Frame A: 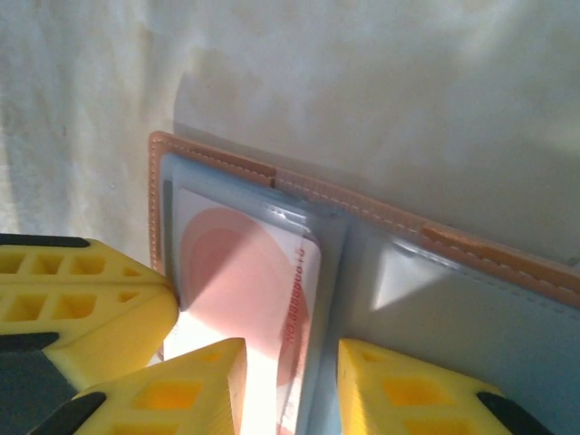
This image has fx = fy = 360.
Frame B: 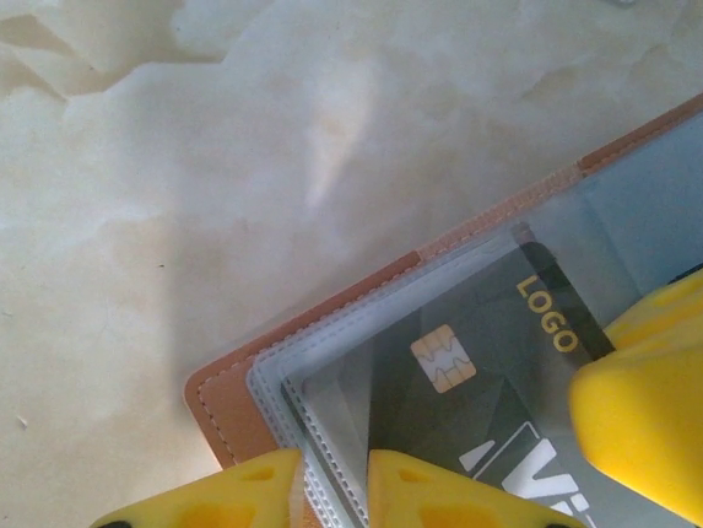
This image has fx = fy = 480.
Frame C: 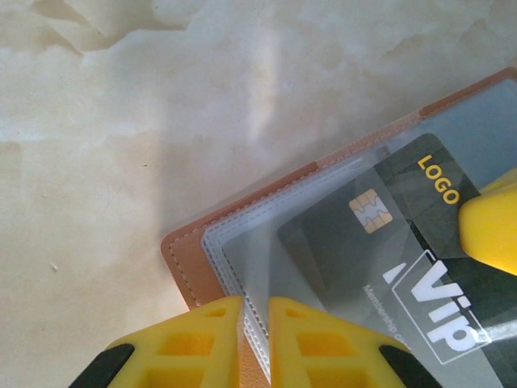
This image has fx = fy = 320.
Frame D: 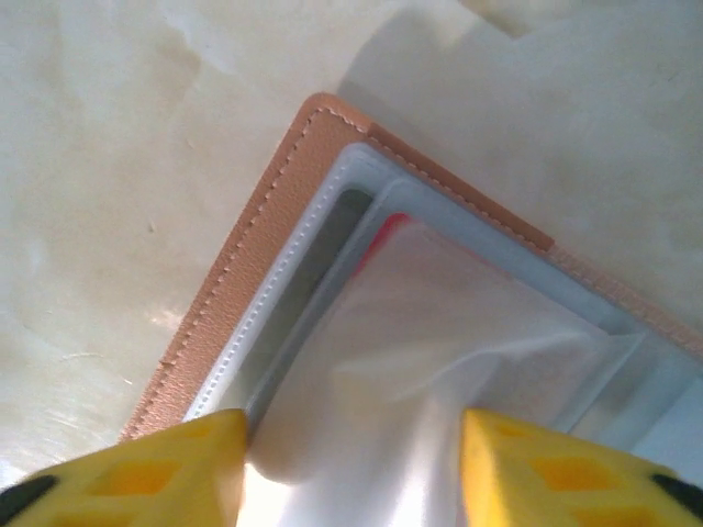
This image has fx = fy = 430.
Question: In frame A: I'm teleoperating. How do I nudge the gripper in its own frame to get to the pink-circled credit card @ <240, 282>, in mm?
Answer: left 15 mm, up 9 mm, forward 20 mm

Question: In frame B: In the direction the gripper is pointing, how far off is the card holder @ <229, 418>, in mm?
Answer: 7 mm

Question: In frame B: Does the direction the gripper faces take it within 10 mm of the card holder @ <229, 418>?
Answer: no

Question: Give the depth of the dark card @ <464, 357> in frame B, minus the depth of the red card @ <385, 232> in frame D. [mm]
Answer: 27 mm

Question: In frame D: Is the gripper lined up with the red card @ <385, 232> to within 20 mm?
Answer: no

